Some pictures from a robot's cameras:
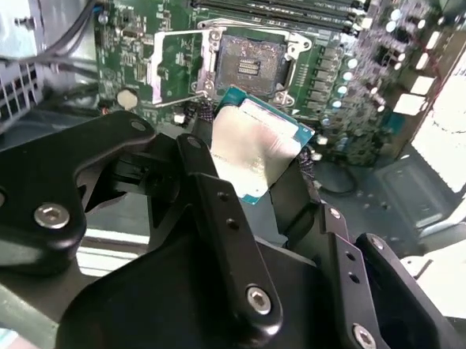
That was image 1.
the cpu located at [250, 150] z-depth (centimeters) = 14.8
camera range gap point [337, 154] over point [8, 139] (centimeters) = 5.8
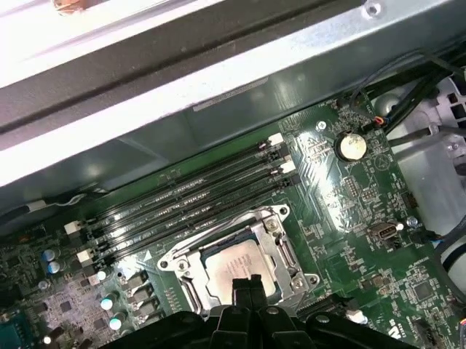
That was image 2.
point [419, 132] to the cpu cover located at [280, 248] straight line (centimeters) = 15.2
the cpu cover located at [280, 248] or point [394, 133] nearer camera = cpu cover located at [280, 248]
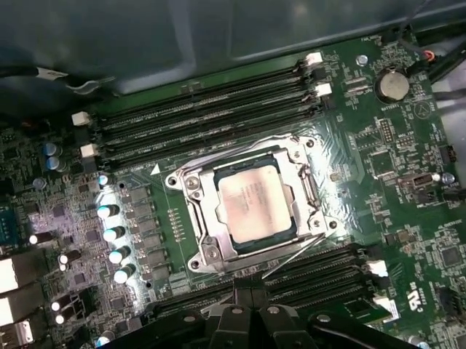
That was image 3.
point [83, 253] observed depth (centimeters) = 18.2
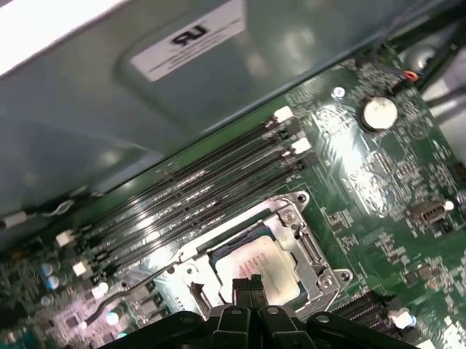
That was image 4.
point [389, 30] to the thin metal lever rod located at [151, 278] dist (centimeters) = 19.7
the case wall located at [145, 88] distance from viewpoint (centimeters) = 8.4
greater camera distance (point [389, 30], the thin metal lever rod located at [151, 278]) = thin metal lever rod located at [151, 278]
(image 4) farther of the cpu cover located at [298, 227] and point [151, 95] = cpu cover located at [298, 227]
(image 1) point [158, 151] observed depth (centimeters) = 10.5
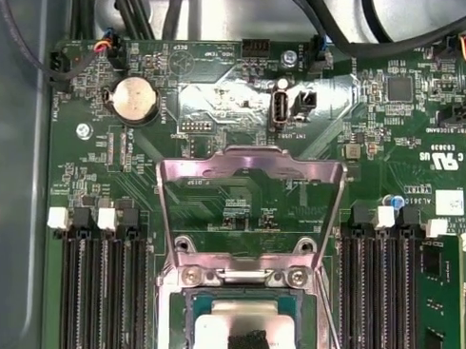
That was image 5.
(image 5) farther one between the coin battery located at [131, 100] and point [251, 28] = point [251, 28]
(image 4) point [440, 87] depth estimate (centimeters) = 19.3
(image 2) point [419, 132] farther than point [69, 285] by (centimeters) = 3.5
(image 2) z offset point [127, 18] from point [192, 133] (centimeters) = 8.7
